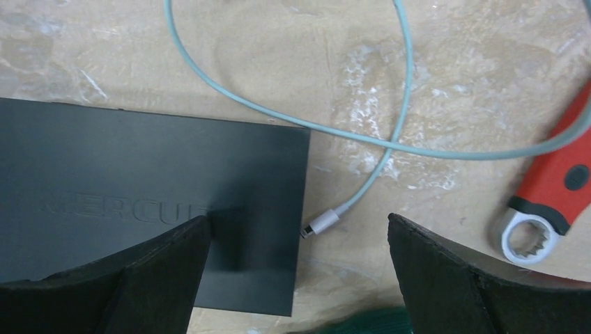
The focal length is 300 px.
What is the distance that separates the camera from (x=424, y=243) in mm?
102

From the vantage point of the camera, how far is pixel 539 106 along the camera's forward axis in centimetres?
16.6

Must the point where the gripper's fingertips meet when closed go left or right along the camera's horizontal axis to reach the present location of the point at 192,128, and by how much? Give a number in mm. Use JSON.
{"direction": "left", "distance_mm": 51}

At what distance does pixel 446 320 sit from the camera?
88 mm

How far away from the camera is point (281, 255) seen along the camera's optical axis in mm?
156

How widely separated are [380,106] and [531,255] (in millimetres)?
120

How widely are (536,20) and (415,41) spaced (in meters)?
0.07

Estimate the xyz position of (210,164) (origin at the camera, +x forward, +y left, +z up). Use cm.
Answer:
(15.0, 4.5, 0.3)

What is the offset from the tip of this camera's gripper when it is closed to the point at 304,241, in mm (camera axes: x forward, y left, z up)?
(31, -4, -16)

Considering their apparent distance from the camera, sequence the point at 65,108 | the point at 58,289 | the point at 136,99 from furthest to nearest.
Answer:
the point at 136,99 > the point at 65,108 > the point at 58,289

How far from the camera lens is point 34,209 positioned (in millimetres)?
153

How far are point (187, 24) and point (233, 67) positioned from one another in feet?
0.11

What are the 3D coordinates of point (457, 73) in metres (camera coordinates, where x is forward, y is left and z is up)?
(0.165, -0.086, 0.054)

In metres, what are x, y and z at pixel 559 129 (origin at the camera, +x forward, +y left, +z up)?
(0.162, -0.140, 0.022)

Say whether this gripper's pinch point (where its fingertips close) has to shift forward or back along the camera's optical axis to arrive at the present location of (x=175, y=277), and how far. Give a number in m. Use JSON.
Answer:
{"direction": "back", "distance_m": 0.041}

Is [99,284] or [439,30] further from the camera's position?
[439,30]

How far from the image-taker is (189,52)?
0.543ft

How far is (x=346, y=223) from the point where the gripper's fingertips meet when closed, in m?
0.04

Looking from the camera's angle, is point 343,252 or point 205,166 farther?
point 343,252

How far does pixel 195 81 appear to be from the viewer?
167 millimetres

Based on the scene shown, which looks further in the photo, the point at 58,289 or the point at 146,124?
the point at 146,124

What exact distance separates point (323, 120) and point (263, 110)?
1.31 inches

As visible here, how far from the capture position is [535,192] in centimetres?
15.9

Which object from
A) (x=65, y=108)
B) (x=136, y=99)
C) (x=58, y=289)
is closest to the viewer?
(x=58, y=289)

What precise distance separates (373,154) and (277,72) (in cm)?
7.1

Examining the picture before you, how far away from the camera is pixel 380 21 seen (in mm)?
162

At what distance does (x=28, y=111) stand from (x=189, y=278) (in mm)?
117
